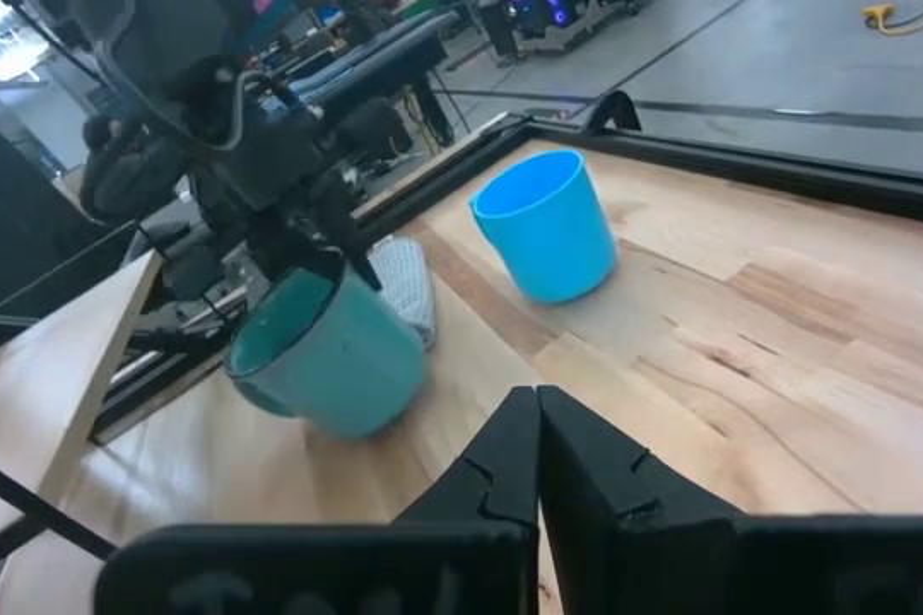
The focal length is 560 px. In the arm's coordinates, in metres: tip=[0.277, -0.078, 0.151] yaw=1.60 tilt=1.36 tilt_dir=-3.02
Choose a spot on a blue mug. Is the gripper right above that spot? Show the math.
Blue mug: at (535, 207)
Where the gripper would land: below the image
Offset right in the image ≈ -0.004 m
Offset up in the image ≈ 0.265 m
Image right, in the arm's axes = (cos(yaw), sin(yaw)) = (cos(1.60), sin(1.60)) = (-0.029, 1.000)
Image up, in the arm's axes = (-sin(yaw), cos(yaw)) = (-1.000, -0.029)
Move = offset right · image right + offset up · image up = -0.004 · (-0.029, 1.000) + 0.265 · (-1.000, -0.029) = (-0.265, -0.012) m
New position = tip + move = (0.277, -0.078) + (-0.265, -0.012) = (0.012, -0.090) m
Length of the move = √((-0.265)² + (-0.012)²) = 0.265 m
Lined up (within 0.02 m)? 0.265 ≥ 0.02, so no
